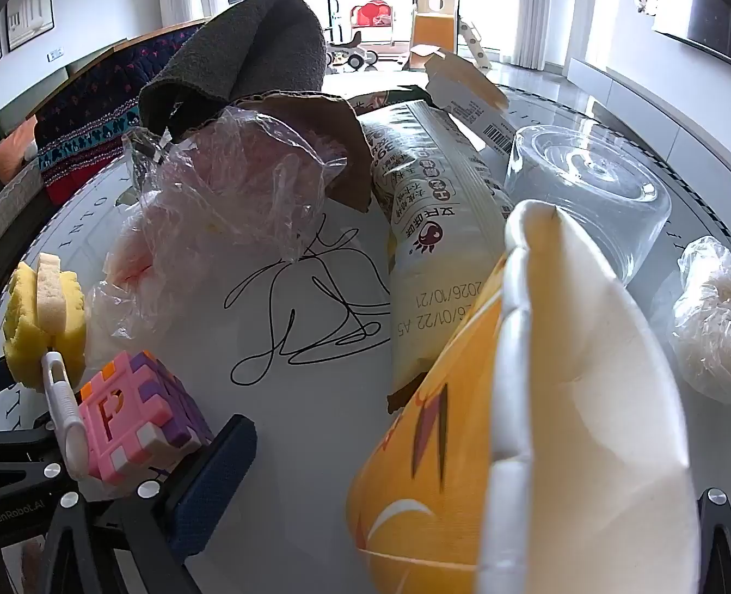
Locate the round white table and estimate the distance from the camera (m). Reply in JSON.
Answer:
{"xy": [306, 446], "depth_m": 0.108}

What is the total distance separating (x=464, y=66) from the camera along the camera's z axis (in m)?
0.167

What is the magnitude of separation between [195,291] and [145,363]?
0.082 meters

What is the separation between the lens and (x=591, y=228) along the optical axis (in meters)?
0.118

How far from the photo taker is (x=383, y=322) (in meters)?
0.139

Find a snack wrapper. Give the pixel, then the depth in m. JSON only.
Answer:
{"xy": [436, 239], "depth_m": 0.107}

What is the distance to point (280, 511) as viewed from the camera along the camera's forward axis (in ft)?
0.305

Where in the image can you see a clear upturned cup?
(583, 195)

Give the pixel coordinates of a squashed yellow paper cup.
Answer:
(529, 446)

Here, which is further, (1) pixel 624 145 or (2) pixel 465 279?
(1) pixel 624 145

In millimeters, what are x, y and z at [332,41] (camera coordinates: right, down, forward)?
(-333, -2174, 2227)

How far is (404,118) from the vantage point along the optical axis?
0.524ft

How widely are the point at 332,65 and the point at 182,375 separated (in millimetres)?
3081

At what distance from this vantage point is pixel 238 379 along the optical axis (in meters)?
0.127

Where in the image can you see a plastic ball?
(719,326)

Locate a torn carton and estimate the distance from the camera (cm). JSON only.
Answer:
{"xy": [464, 92], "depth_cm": 17.7}

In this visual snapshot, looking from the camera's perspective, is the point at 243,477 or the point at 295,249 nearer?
the point at 243,477

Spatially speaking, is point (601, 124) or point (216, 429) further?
point (601, 124)

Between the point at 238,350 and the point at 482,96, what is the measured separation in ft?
0.671

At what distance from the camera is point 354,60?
2.229 meters

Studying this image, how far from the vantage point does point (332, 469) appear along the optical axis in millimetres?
102

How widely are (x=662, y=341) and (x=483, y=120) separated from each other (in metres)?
0.173

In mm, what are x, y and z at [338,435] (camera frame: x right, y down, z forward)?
(-10, 48, 110)
